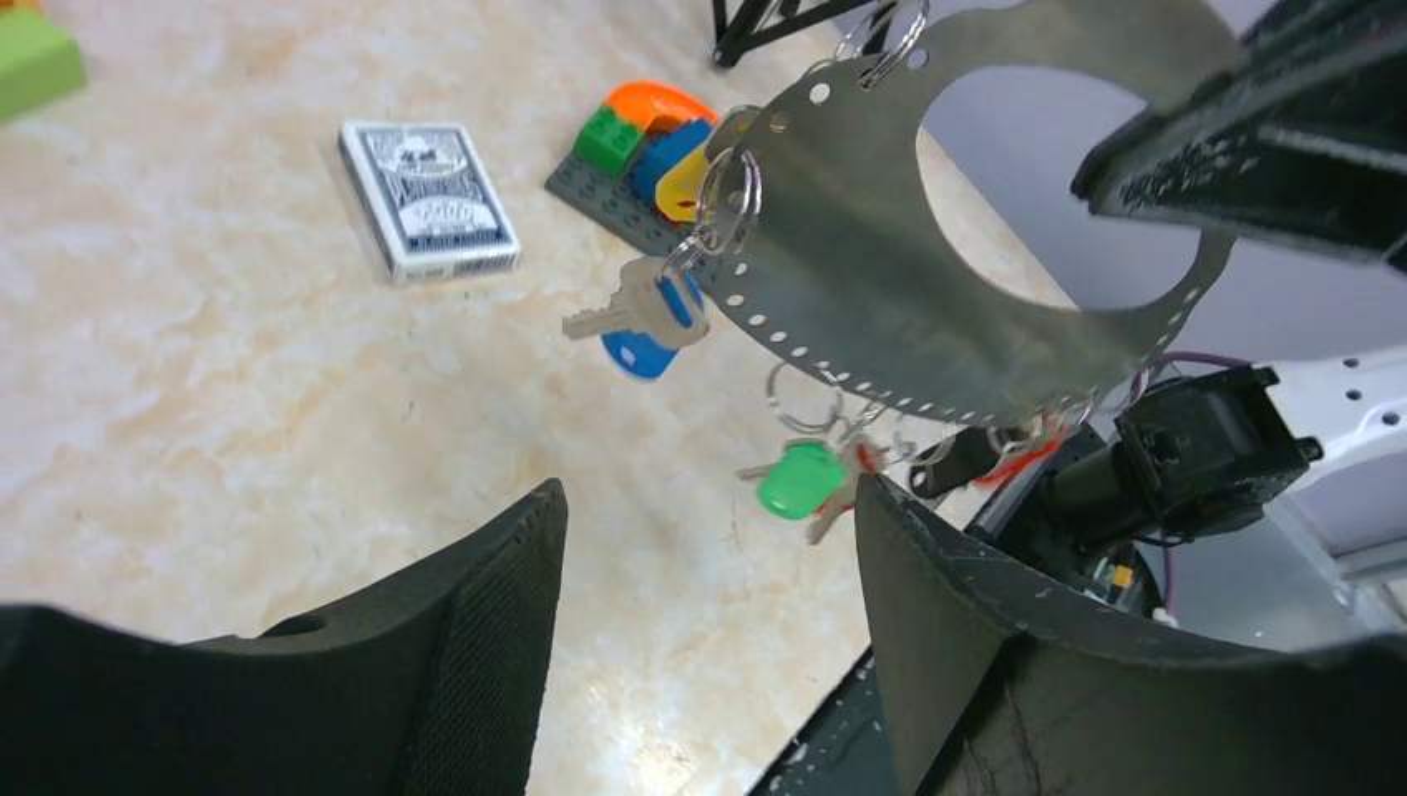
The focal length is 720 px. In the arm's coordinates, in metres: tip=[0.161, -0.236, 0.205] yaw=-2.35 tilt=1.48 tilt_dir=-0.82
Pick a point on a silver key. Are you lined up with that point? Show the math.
Silver key: at (642, 274)
Where the gripper would land, going straight down: (500, 682)
Error right in the image: about -0.018 m (as if seen from straight overhead; perspective puts the point's pixel right of the landing spot)
Error up in the image: about 0.057 m
Image right, in the arm's axes = (cos(yaw), sin(yaw)) = (cos(-2.35), sin(-2.35)) = (-0.703, -0.711)
Image up, in the arm's axes = (-sin(yaw), cos(yaw)) = (0.711, -0.703)
Move = error right * image right + error up * image up = -0.018 * (-0.703, -0.711) + 0.057 * (0.711, -0.703) = (0.053, -0.027) m
Goal = tip + move = (0.161, -0.236) + (0.053, -0.027) = (0.214, -0.263) m
Distance to move = sqrt(0.053^2 + (-0.027)^2) = 0.059 m
Lined up (within 0.02 m)? 0.059 >= 0.02, so no
